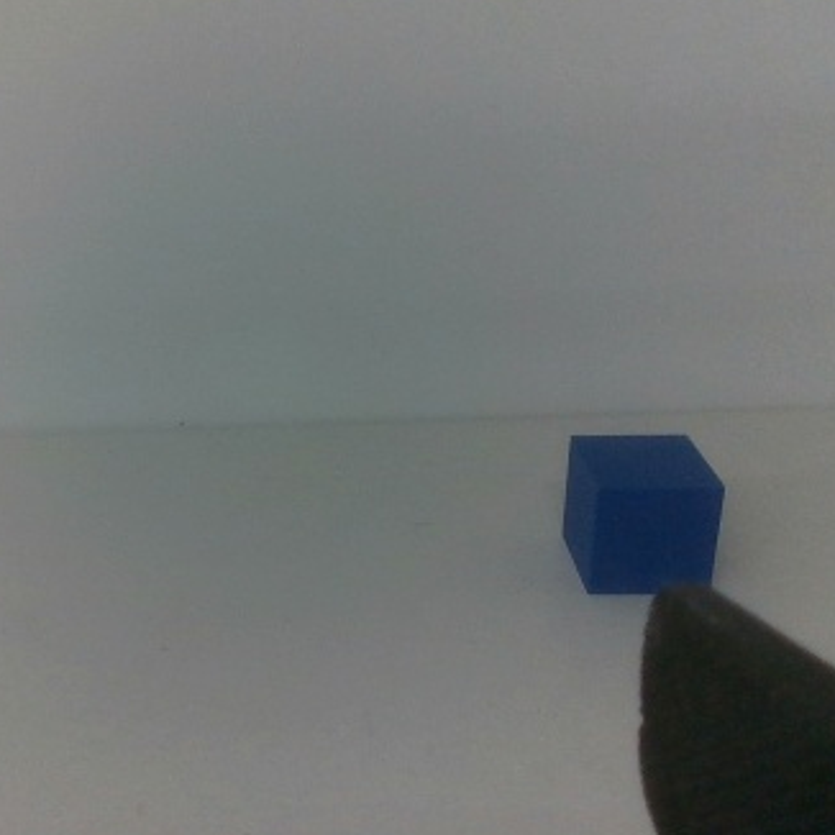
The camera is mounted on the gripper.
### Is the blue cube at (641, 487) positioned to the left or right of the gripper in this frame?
right

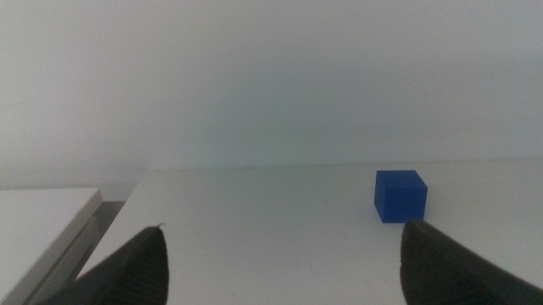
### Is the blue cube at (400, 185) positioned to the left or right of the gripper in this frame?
right

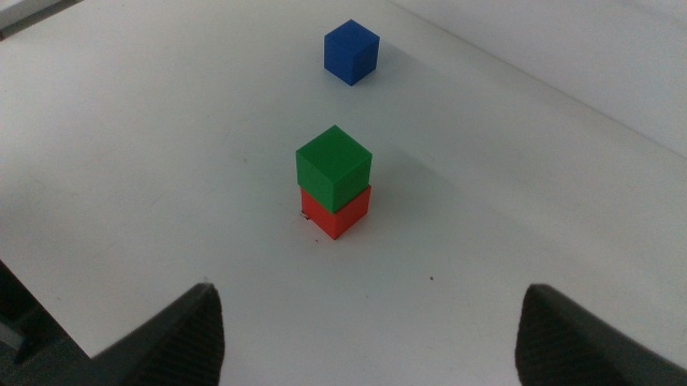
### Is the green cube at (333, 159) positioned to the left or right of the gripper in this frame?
left

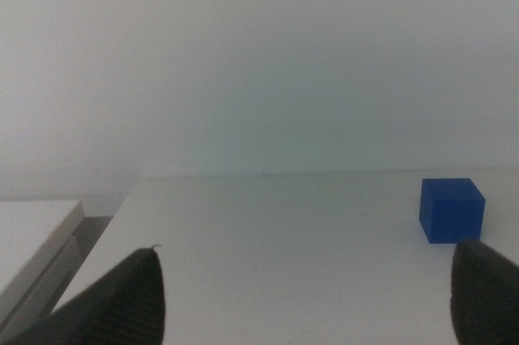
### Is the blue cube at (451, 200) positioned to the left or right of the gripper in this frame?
right

